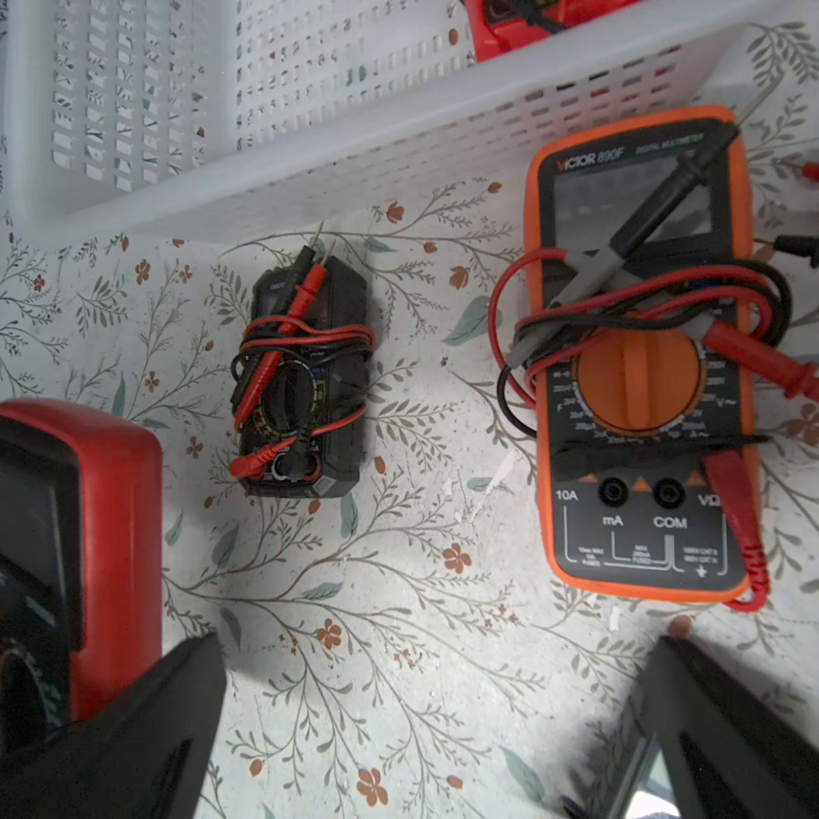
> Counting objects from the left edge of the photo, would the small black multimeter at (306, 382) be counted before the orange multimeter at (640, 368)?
yes
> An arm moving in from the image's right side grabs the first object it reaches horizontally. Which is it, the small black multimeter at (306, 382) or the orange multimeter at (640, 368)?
the orange multimeter
